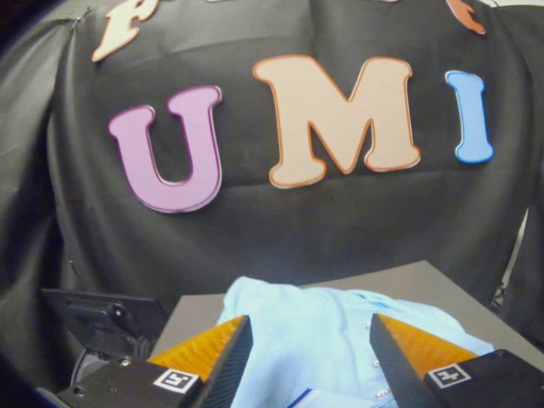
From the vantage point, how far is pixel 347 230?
521 mm

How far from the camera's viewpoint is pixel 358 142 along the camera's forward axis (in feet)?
1.484

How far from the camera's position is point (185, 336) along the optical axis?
0.236 metres

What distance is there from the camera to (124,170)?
1.723ft

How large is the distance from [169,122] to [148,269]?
0.437 m

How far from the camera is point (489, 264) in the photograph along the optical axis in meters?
0.545

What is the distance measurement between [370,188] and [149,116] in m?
0.514

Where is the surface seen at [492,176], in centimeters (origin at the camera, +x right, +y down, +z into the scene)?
(59.2, -10.1, 46.9)

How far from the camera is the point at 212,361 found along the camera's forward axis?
84 millimetres

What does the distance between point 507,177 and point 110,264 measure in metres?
1.187

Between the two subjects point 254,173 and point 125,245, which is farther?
point 125,245

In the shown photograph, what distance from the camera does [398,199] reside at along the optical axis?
0.494 metres

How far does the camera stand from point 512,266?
559 mm

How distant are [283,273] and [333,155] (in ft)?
1.092

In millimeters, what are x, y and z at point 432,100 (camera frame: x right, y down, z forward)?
(347, -283, 425)

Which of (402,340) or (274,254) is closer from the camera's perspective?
(402,340)

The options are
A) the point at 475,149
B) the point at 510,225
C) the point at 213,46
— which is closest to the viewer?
the point at 213,46
